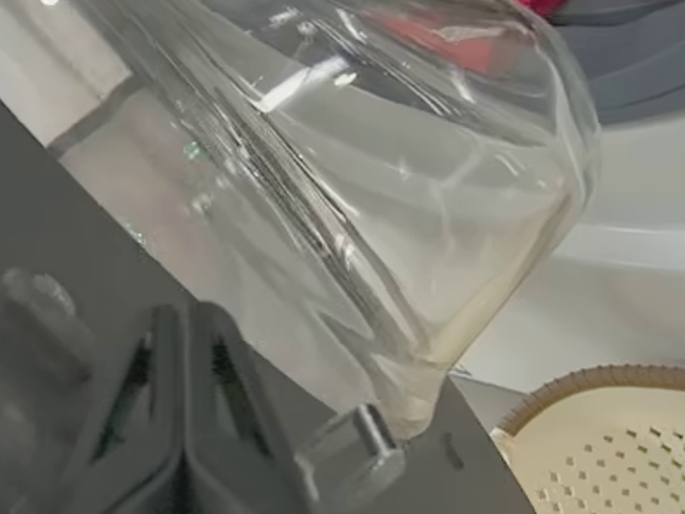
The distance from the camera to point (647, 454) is 495 mm.
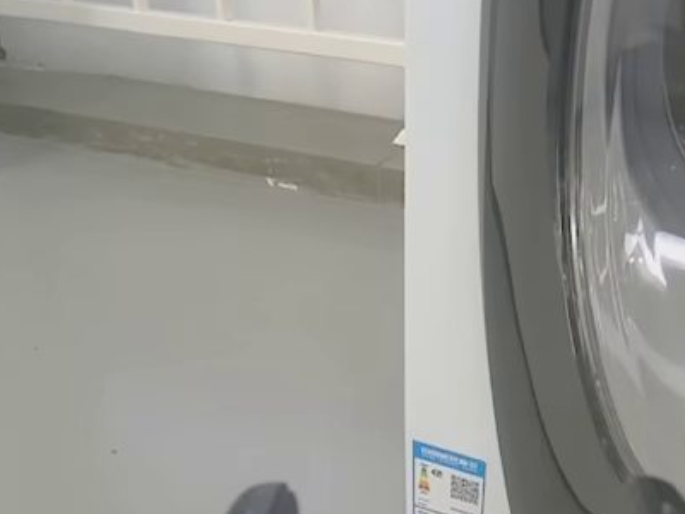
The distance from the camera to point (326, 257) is 1210 mm.
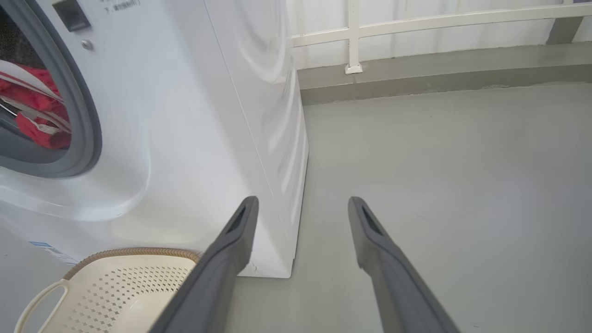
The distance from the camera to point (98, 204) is 331 mm.
